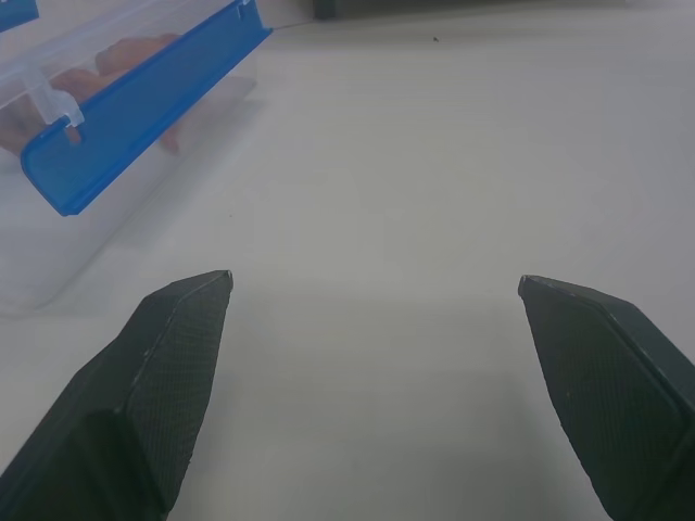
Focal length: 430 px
viewer distance to the spot at pixel (x=101, y=257) (centimetres):
16
the spot at pixel (x=386, y=352) depth beyond the spot at pixel (x=674, y=427) (centimetres):
6
camera range to the spot at pixel (x=658, y=364) (centimetres):
6
closer: the spot at pixel (x=581, y=453) or the spot at pixel (x=194, y=213):
spot at pixel (x=581, y=453)
camera range to the spot at pixel (x=640, y=326) (centimetres):
7
real distance the spot at pixel (x=640, y=326) to the spot at pixel (x=194, y=213) (centimetres):
15
